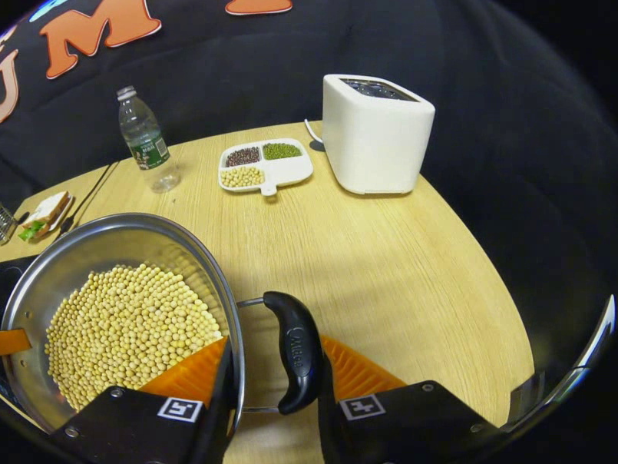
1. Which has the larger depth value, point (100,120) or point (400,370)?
Point (100,120)
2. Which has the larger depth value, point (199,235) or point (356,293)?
Point (199,235)
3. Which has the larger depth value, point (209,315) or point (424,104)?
Point (424,104)
